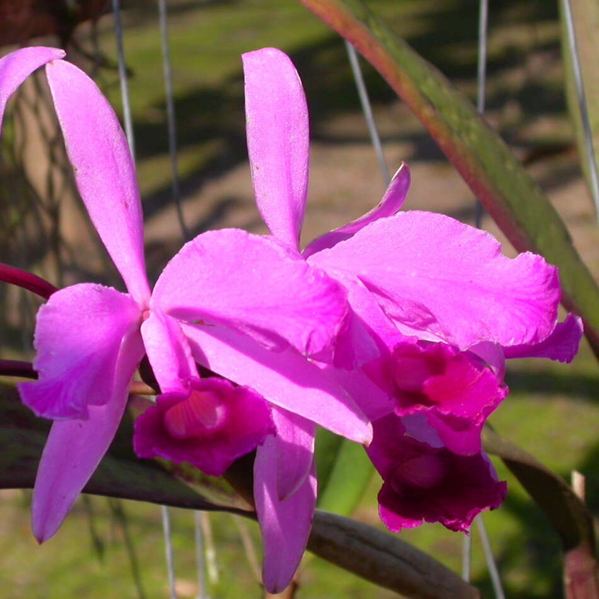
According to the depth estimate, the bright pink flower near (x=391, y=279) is 343 mm from the camera.
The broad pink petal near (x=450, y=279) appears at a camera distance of 340 mm.
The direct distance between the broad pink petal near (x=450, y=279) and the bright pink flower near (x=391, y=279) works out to 15 mm.
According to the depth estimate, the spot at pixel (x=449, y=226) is 340 mm from the camera.
